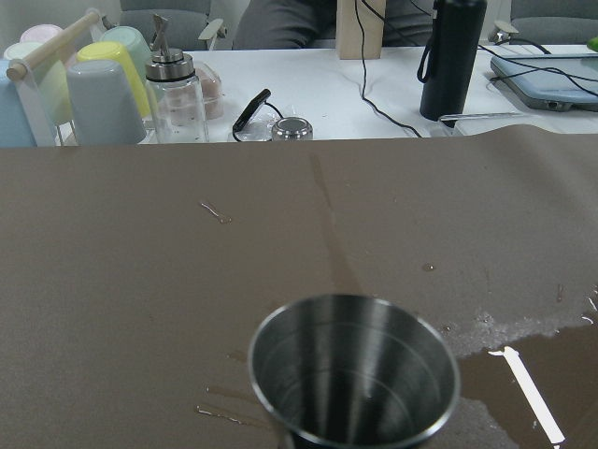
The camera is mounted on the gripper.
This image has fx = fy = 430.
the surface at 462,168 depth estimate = 39.7 cm.
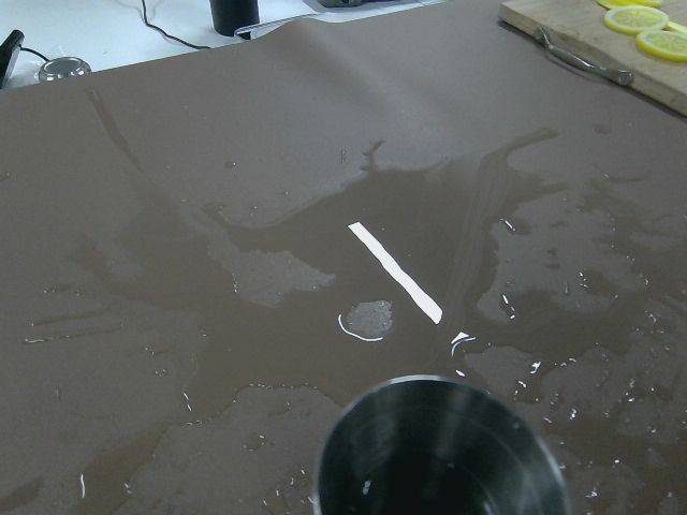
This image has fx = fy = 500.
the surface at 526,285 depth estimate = 28.3 cm.
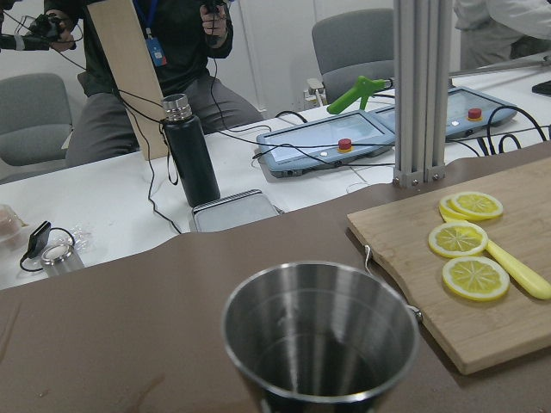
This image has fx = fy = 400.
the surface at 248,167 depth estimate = 96.3 cm.
